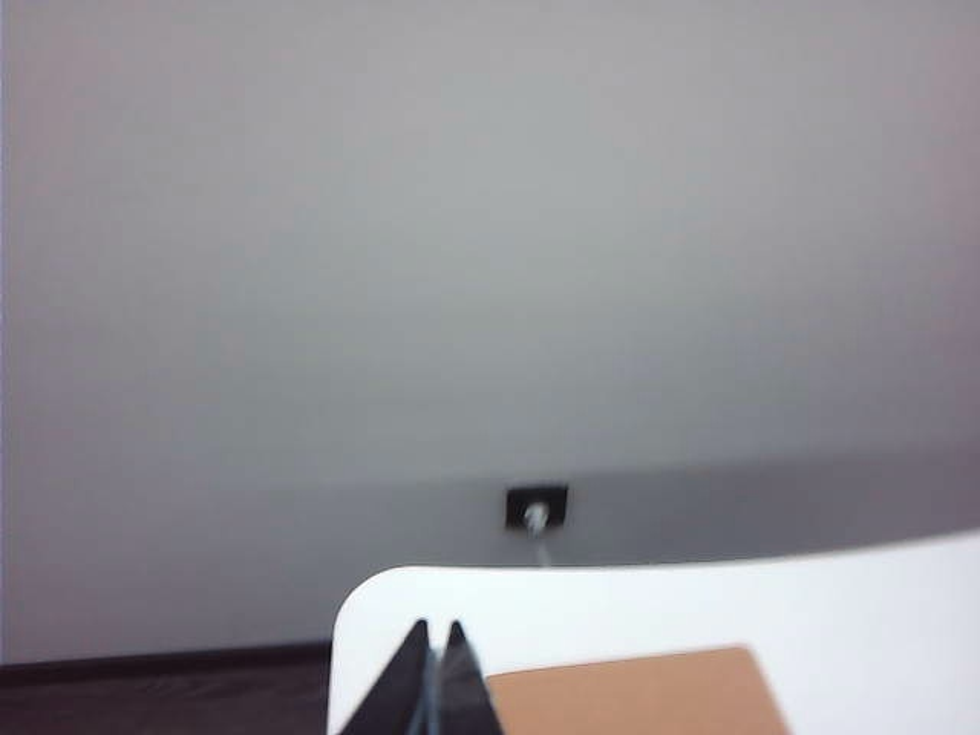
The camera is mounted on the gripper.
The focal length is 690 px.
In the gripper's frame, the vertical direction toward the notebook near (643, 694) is down.
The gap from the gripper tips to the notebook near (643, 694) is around 40.3 centimeters.
